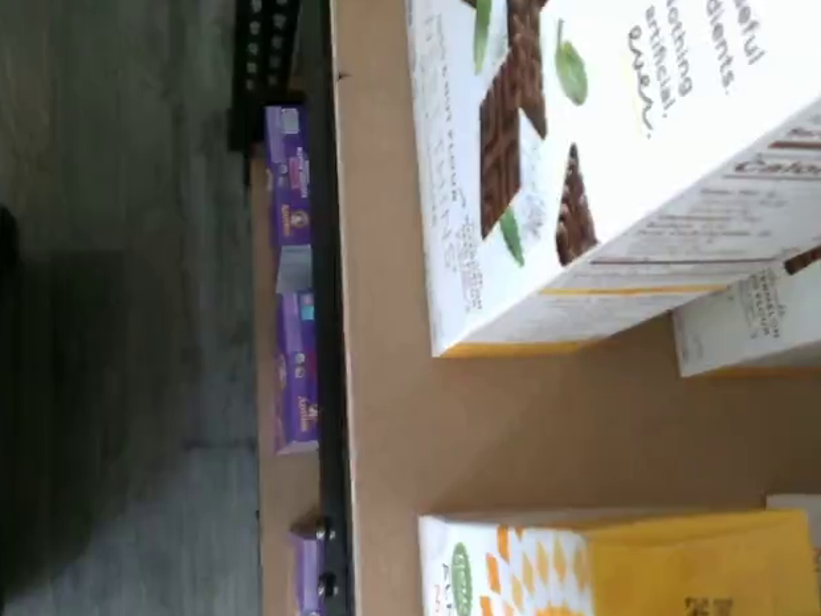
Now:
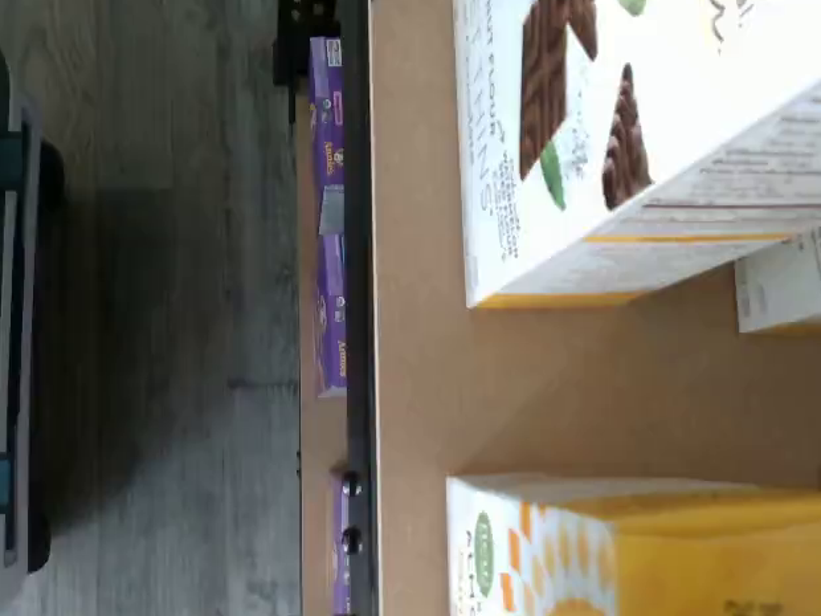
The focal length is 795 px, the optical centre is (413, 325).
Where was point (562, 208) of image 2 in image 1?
[520, 265]
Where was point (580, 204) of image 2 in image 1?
[536, 262]
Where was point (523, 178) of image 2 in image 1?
[484, 238]
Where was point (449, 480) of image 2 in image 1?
[421, 519]
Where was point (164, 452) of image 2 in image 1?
[119, 517]
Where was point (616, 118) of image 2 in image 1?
[565, 189]
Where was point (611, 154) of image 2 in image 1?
[562, 219]
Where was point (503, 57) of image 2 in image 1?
[462, 134]
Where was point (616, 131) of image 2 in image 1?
[566, 200]
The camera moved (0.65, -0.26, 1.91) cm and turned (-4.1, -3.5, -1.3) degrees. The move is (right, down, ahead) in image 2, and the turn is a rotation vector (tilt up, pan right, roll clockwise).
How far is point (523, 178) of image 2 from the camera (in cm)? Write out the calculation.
Same point in image 1: (484, 238)
Lens distortion: small
With the camera's turn undone = (484, 238) rotated by (4.1, 3.5, 1.3) degrees = (537, 181)
Disparity in x = 537 - 523 = 14 px
Pixels from centre = 537 - 413 = 124 px
Depth = (focal length * move right - pixels from centre * move ahead) / disparity = (795 * 0.65 - 124 * 1.91) / 14 = (516.75 - 236.84) / 14 = 279.91 / 14 = 20.0 cm
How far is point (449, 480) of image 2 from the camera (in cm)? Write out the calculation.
Same point in image 1: (421, 519)
Lens distortion: small
With the camera's turn undone = (421, 519) rotated by (4.1, 3.5, 1.3) degrees = (465, 461)
Disparity in y = 461 - 480 = -19 px
Pixels from centre = 461 - 325 = 136 px
Depth = (focal length * move down - pixels from centre * move ahead) / disparity = (795 * (-0.26) - 136 * 1.91) / (-19) = (-206.7 - 259.76) / (-19) = -466.46 / (-19) = 24.6 cm
